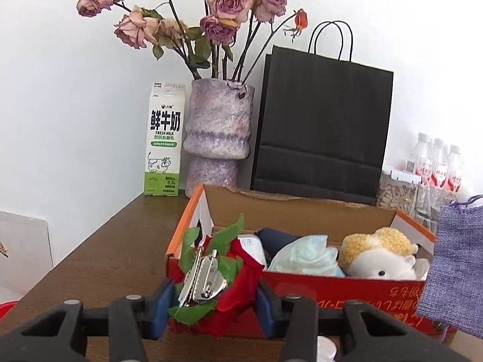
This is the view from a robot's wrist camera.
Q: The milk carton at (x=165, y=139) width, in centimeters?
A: The milk carton at (x=165, y=139) is approximately 6.9 centimeters in width.
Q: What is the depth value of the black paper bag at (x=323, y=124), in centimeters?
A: The black paper bag at (x=323, y=124) lies at roughly 48.7 centimeters from the camera.
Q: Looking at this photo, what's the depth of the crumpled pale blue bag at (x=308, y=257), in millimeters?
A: Measured from the camera, the crumpled pale blue bag at (x=308, y=257) is 209 millimeters away.
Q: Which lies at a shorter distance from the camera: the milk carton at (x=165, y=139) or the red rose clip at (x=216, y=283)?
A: The nearer to the camera, of the milk carton at (x=165, y=139) and the red rose clip at (x=216, y=283), is the red rose clip.
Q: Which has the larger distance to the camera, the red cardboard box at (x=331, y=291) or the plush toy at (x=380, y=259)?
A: When the red cardboard box at (x=331, y=291) and the plush toy at (x=380, y=259) are compared by camera distance, the farther is the plush toy.
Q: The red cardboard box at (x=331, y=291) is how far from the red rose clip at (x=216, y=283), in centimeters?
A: Taking depth into account, the red rose clip at (x=216, y=283) and the red cardboard box at (x=331, y=291) are 10.8 centimeters apart.
